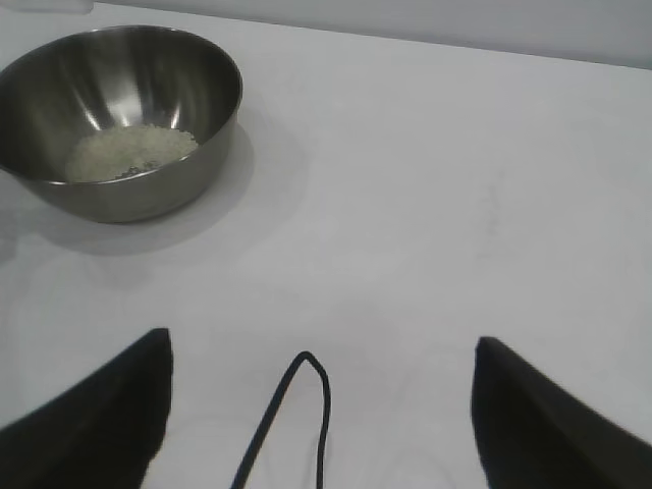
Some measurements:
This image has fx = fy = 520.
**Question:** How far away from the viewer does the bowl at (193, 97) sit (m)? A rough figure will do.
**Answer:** Roughly 0.40 m.

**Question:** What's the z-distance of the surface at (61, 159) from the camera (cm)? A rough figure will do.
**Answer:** Roughly 37 cm.

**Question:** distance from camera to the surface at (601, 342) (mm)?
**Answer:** Roughly 304 mm.

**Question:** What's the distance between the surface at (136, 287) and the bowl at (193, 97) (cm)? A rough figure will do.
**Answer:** Roughly 16 cm.

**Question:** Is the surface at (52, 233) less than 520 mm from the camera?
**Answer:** Yes.

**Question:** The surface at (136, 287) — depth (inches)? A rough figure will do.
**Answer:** Roughly 12 in.

